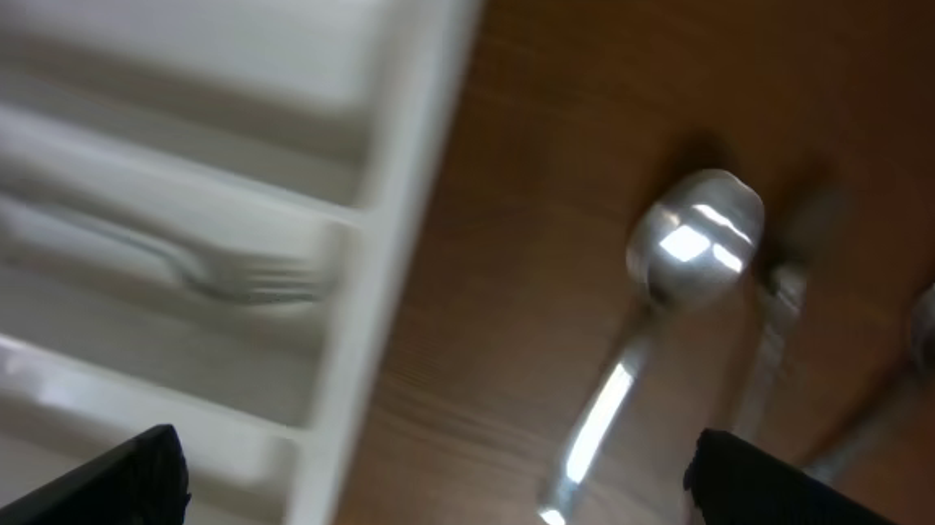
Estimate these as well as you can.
How far should I advance the hand so its fingertips are level with the spoon at (696, 233)? Approx. 14.5cm
With 40cm more along my pointing direction, would I still be short of the fork at (241, 278)? Return a boolean. False
How far sideways must you move the gripper to be aligned with the fork at (241, 278)? 10.3cm to the left
Lateral shift needed to align the end effector with the spoon at (696, 233)? 11.4cm to the right
